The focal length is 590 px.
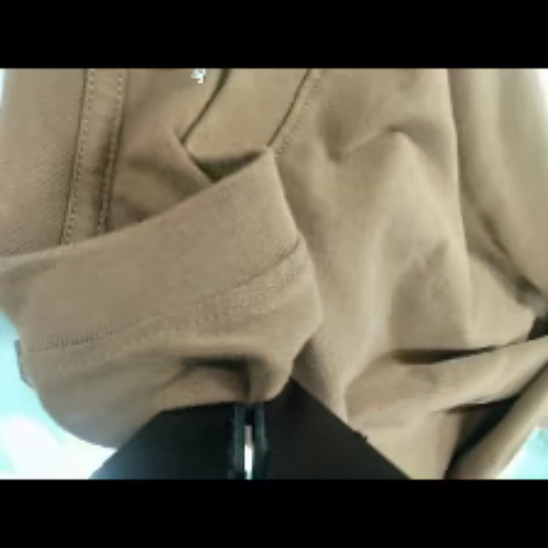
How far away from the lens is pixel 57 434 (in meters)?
0.186

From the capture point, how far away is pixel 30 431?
18.3 cm

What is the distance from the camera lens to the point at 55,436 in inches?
7.31
